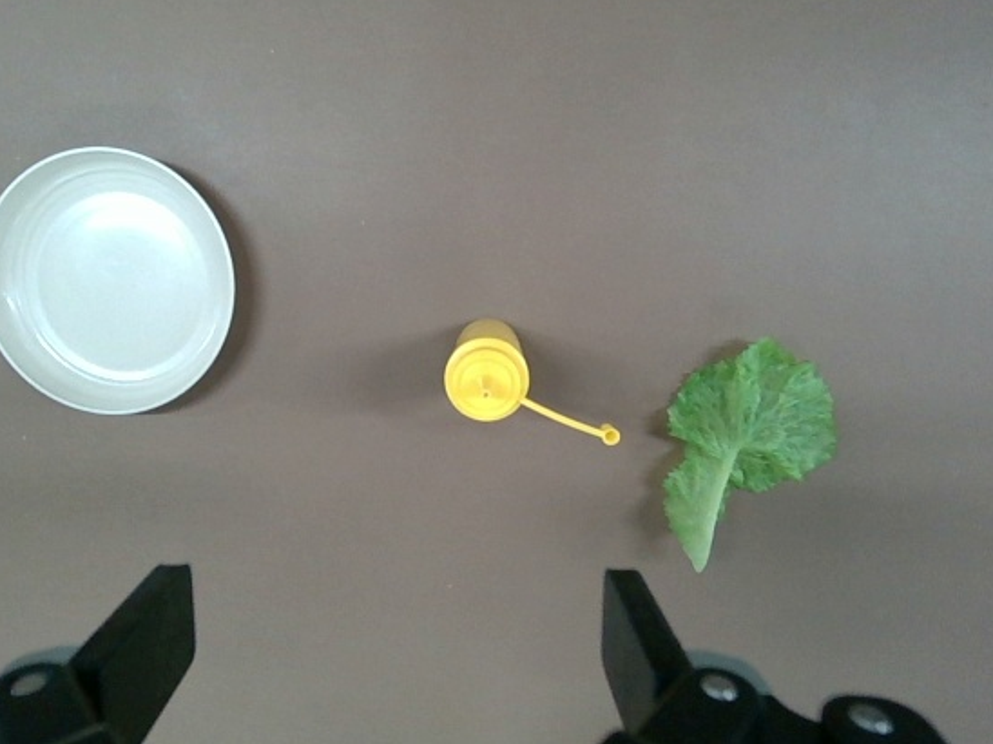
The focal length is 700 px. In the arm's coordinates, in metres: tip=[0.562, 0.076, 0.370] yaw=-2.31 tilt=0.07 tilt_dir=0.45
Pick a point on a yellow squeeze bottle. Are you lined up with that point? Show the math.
Yellow squeeze bottle: pixel (488, 373)
Where the gripper would land: (455, 403)
Error right in the image ≈ 0.018 m
Error up in the image ≈ 0.017 m
Image right, in the arm's axes = (cos(yaw), sin(yaw)) = (cos(-2.31), sin(-2.31)) = (-0.674, -0.739)
Image up, in the arm's axes = (-sin(yaw), cos(yaw)) = (0.739, -0.674)
Move = error right × image right + error up × image up = 0.018 × (-0.674, -0.739) + 0.017 × (0.739, -0.674) = (0.000, -0.025) m
Target = tip + move = (0.562, 0.076) + (0.000, -0.025) = (0.562, 0.051) m
Length of the move = √(0.000² + (-0.025)²) = 0.025 m
Lined up (within 0.02 m)? 0.025 ≥ 0.02, so no
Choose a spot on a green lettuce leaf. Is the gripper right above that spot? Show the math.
Green lettuce leaf: pixel (754, 419)
Where the gripper would land: (455, 403)
Error right in the image ≈ 0.209 m
Error up in the image ≈ -0.037 m
Image right, in the arm's axes = (cos(yaw), sin(yaw)) = (cos(-2.31), sin(-2.31)) = (-0.674, -0.739)
Image up, in the arm's axes = (-sin(yaw), cos(yaw)) = (0.739, -0.674)
Move = error right × image right + error up × image up = 0.209 × (-0.674, -0.739) + (-0.037) × (0.739, -0.674) = (-0.168, -0.130) m
Target = tip + move = (0.562, 0.076) + (-0.168, -0.130) = (0.394, -0.054) m
Length of the move = √((-0.168)² + (-0.130)²) = 0.212 m
Lined up (within 0.02 m)? 0.212 ≥ 0.02, so no
